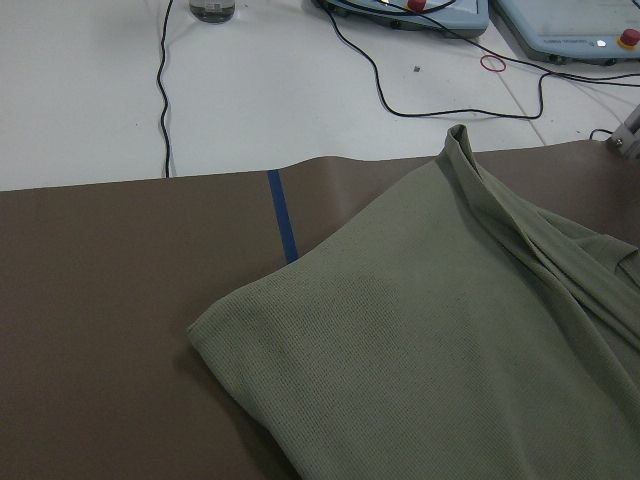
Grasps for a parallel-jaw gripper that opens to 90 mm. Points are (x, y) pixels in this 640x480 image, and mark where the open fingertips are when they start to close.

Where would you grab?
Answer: [[443, 196], [491, 171]]

